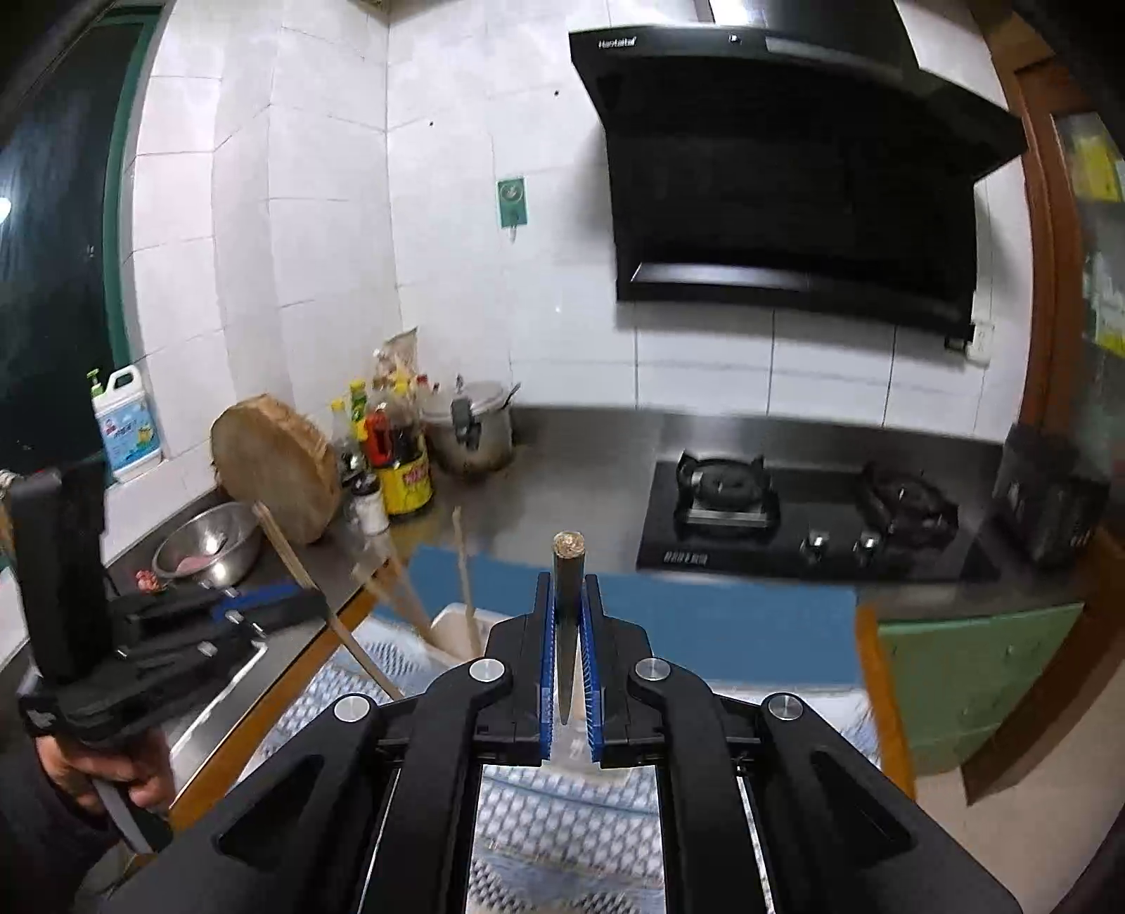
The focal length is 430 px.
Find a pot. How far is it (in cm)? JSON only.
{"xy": [466, 420], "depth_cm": 85.7}
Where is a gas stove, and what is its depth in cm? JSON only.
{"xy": [756, 519], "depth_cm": 74.7}
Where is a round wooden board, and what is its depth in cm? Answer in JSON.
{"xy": [271, 455], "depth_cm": 69.4}
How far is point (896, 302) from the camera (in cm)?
69.3
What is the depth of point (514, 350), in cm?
108.3
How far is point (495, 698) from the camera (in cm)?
7.5
